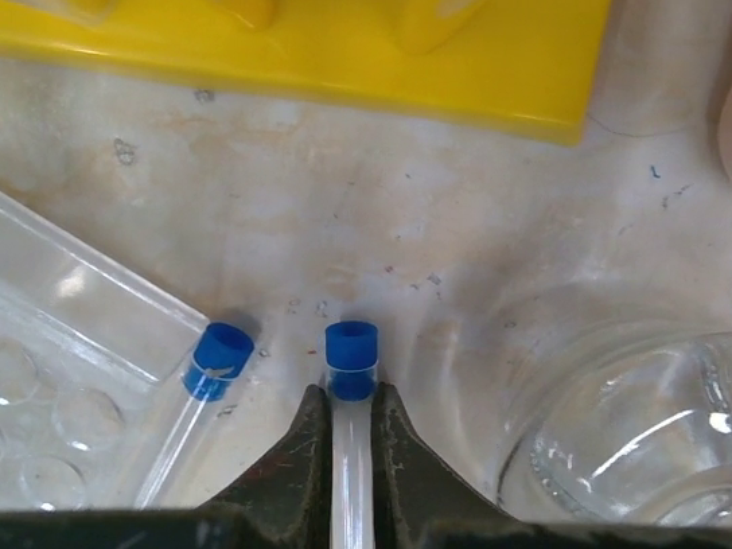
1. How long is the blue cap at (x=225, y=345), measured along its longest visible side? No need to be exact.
~0.02 meters
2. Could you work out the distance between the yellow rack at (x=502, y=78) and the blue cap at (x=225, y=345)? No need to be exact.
~0.08 meters
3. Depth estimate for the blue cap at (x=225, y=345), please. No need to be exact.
~0.14 meters
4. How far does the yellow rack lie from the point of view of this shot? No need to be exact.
~0.11 meters
